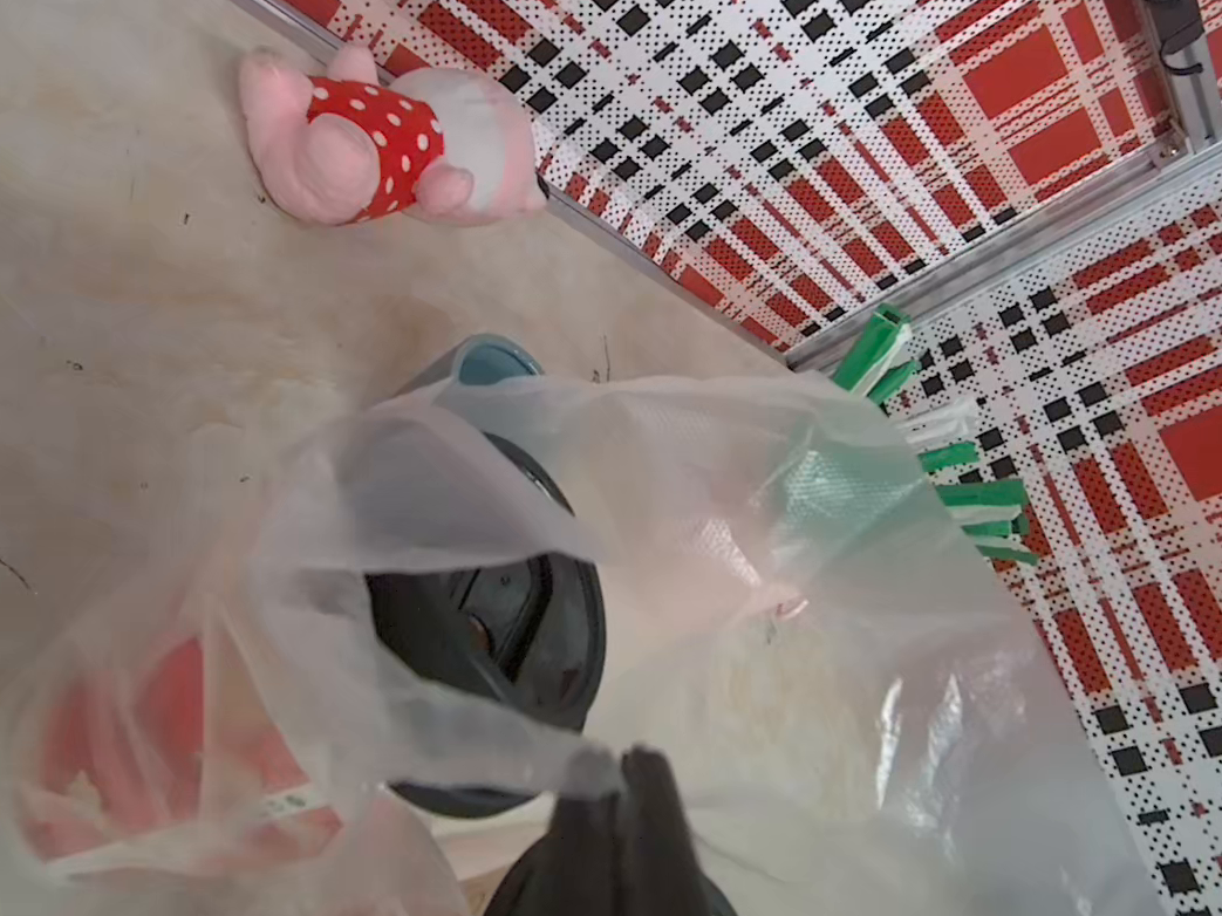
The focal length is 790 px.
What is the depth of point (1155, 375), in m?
0.731
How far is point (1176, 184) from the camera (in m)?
0.761
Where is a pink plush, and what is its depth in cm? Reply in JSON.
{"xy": [360, 147], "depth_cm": 38.1}
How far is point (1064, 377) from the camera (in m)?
0.783
